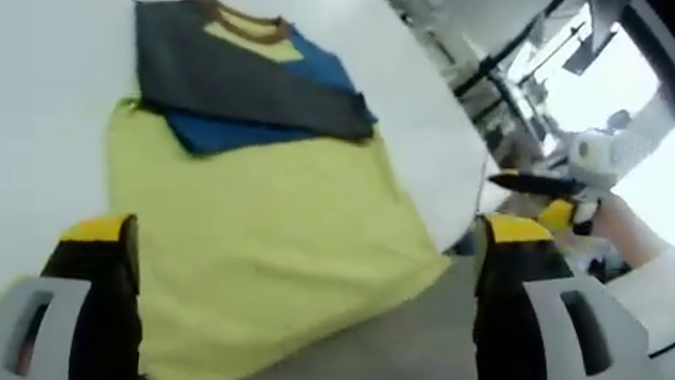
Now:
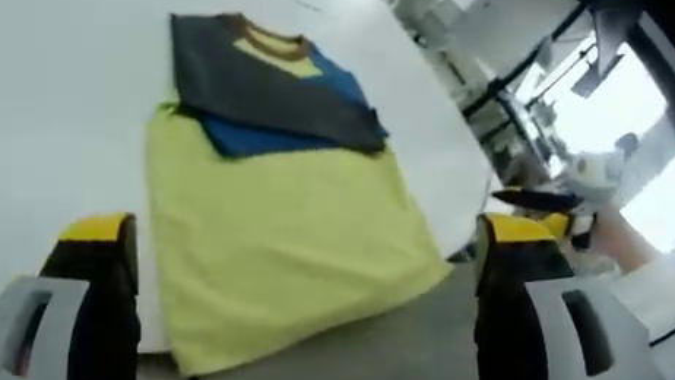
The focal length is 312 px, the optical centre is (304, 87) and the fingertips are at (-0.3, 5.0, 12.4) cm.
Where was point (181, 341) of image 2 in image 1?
[155, 364]
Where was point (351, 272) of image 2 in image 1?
[339, 277]
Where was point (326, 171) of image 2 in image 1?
[308, 164]
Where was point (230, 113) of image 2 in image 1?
[198, 105]
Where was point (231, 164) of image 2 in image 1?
[201, 162]
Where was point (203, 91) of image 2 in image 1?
[169, 83]
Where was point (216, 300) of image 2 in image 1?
[192, 318]
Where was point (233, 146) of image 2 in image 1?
[202, 143]
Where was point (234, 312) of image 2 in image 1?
[213, 329]
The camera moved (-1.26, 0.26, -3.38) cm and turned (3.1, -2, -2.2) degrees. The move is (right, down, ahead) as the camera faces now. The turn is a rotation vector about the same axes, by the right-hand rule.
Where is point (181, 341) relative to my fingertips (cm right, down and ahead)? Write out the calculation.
In image 1: (155, 364)
Lens distortion: too large to triangulate
Estimated depth: about 14.7 cm
Right of the camera: about -8.5 cm
Down from the camera: about 17.4 cm
Offset = (right, down, depth) - fingertips = (-8.5, 17.4, 14.7) - (-0.3, 5.0, 12.4) = (-8.2, 12.4, 2.3) cm
Is that point where the fingertips would close? no
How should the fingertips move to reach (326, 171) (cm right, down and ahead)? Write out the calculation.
In image 1: (308, 164)
Lens distortion: too large to triangulate
Estimated depth: about 35.7 cm
Right of the camera: about 2.5 cm
Down from the camera: about 9.9 cm
Offset = (right, down, depth) - fingertips = (2.5, 9.9, 35.7) - (-0.3, 5.0, 12.4) = (2.8, 4.9, 23.3) cm
Is that point where the fingertips would close? no
